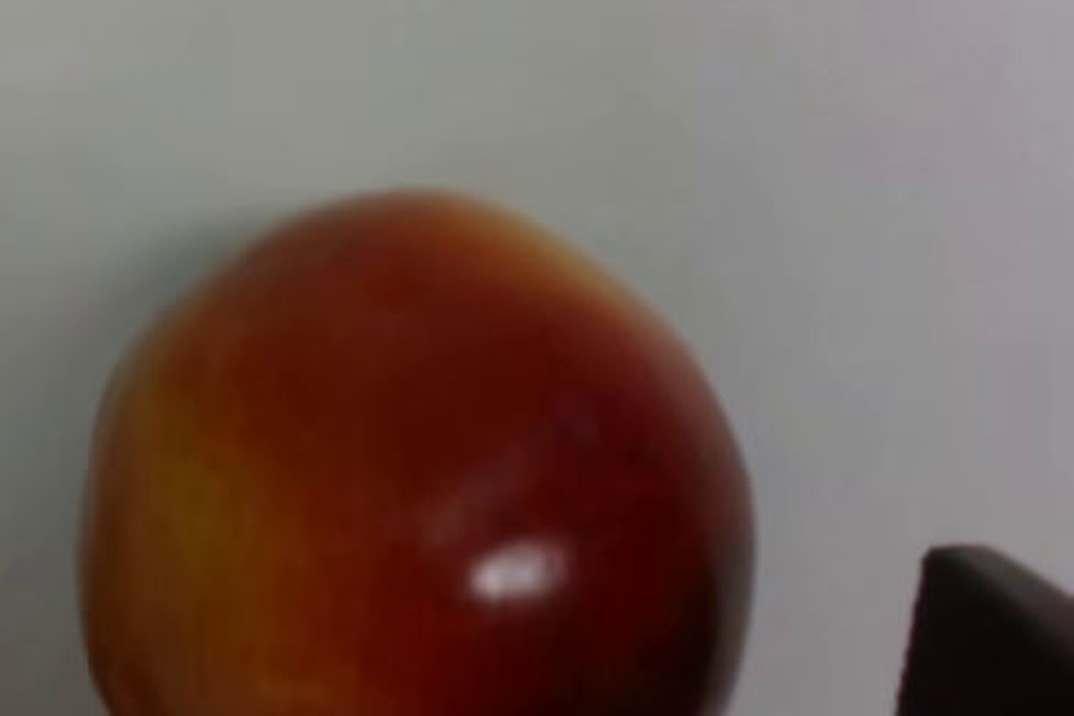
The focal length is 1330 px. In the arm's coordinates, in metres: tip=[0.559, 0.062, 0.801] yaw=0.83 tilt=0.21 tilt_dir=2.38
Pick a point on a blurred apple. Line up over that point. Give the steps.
Blurred apple: at (414, 516)
Going straight down, the gripper lands at: (417, 626)
Error right in the picture ≈ -0.001 m
Error up in the picture ≈ 0.016 m
Picture right, in the arm's axes = (cos(yaw), sin(yaw)) = (cos(0.83), sin(0.83)) = (0.675, 0.738)
Picture up, in the arm's axes = (-sin(yaw), cos(yaw)) = (-0.738, 0.675)
Move = error right * picture right + error up * picture up = -0.001 * (0.675, 0.738) + 0.016 * (-0.738, 0.675) = (-0.012, 0.010) m
Goal = tip + move = (0.559, 0.062) + (-0.012, 0.010) = (0.547, 0.072) m
Length of the move = sqrt((-0.012)^2 + 0.010^2) = 0.016 m
Lined up before moving (within 0.02 m)? 0.016 < 0.02, so yes
